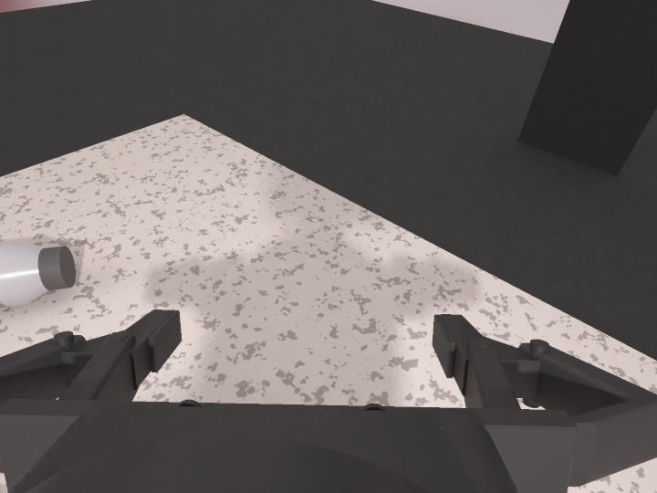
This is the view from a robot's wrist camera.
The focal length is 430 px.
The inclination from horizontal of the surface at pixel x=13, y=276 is 58 degrees.
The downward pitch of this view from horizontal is 41 degrees.
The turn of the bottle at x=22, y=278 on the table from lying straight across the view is 15 degrees.
